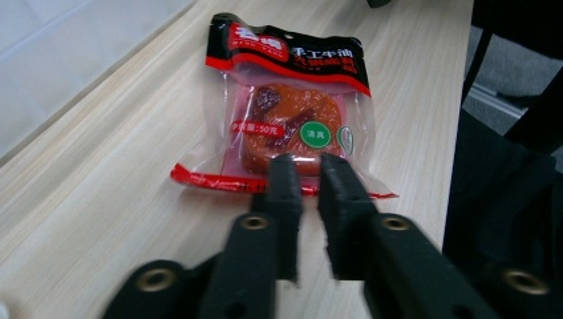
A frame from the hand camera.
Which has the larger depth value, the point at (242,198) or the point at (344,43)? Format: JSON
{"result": "point at (344,43)"}
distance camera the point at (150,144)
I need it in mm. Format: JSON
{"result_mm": 164}
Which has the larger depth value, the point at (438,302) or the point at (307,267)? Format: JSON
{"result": "point at (307,267)"}
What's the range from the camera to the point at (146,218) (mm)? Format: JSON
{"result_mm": 144}
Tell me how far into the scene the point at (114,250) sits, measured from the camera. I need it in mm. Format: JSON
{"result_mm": 134}
